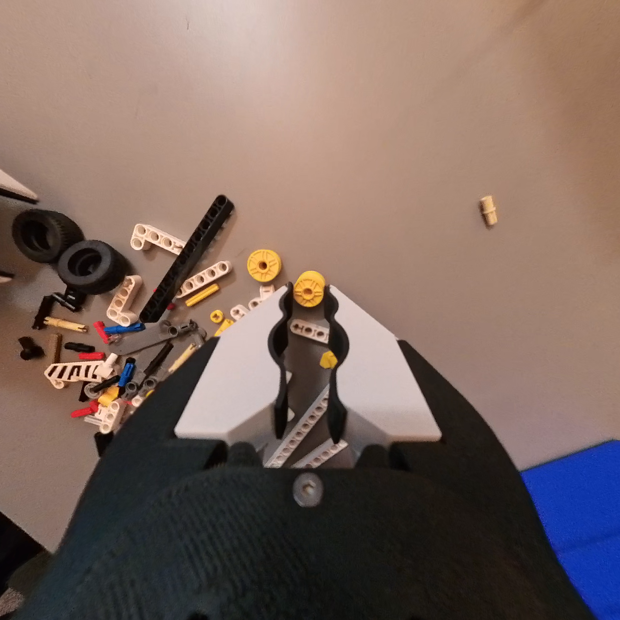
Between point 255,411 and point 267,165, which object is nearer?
point 255,411

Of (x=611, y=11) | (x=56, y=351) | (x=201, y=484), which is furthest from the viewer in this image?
(x=56, y=351)

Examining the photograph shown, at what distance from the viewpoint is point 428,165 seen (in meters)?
0.145

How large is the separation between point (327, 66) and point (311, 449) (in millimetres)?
236

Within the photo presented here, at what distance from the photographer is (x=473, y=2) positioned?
127 mm

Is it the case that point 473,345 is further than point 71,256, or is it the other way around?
point 473,345

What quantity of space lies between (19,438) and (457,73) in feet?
1.218

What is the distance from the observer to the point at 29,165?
0.150 metres

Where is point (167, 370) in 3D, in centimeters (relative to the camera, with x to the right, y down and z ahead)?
(-9.6, 4.1, 17.5)

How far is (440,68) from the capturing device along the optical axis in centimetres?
13.4

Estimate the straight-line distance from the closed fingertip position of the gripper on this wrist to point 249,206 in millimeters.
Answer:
58

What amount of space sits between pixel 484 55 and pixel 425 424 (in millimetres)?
182

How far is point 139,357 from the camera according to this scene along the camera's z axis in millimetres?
174

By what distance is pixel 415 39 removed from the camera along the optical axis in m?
0.132

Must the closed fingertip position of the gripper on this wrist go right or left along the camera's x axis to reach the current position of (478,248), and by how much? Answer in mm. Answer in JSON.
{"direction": "right", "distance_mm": 101}

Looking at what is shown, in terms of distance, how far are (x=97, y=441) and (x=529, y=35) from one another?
352 millimetres

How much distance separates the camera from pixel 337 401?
0.238ft

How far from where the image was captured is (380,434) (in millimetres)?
64

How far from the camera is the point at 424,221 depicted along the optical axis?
152 mm

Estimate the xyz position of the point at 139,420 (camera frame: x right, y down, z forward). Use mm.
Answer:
(-43, 28, 66)

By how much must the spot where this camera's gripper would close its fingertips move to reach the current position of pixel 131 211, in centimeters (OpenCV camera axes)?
(-10.6, -4.4, 0.2)

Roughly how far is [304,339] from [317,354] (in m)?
0.014

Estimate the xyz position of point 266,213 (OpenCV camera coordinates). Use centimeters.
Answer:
(-2.5, -5.7, 15.4)

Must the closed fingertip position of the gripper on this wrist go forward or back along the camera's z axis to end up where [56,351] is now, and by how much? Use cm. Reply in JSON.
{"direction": "forward", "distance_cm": 2.2}

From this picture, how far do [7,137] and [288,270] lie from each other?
0.174 meters

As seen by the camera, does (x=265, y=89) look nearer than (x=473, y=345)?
Yes

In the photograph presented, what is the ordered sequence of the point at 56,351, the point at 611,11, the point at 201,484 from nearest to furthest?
the point at 201,484 → the point at 611,11 → the point at 56,351
